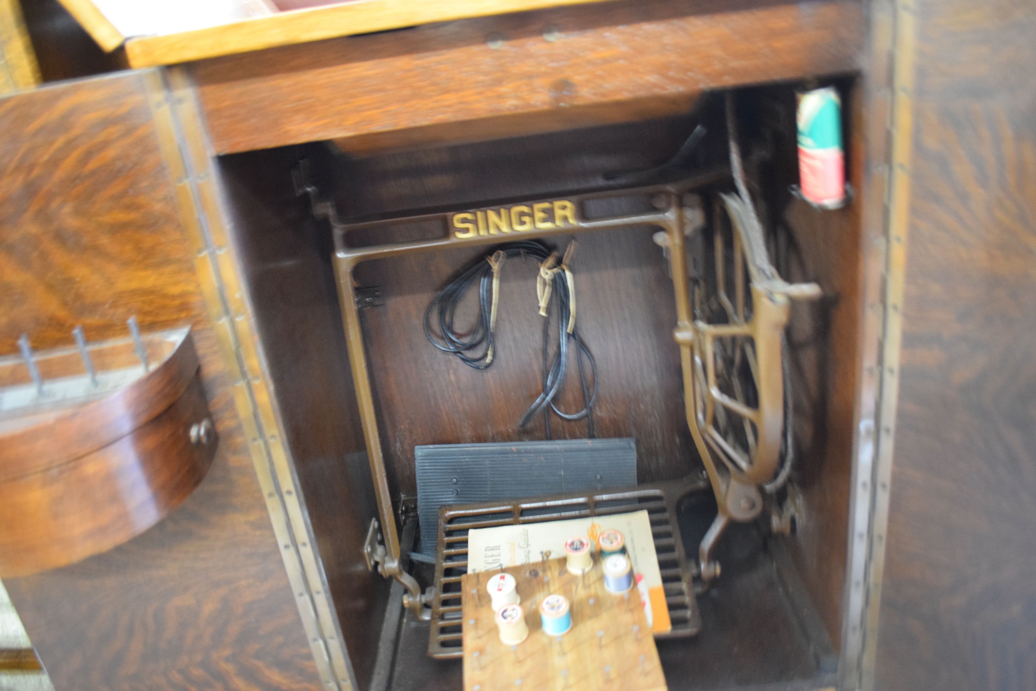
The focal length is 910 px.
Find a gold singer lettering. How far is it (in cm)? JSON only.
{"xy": [513, 219], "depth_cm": 98.7}
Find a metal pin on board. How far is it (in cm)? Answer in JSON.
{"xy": [85, 354], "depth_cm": 82.4}
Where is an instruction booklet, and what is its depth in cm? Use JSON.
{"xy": [554, 542], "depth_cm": 112.1}
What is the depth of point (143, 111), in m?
0.810
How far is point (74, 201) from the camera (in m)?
0.831
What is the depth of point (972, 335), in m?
0.841
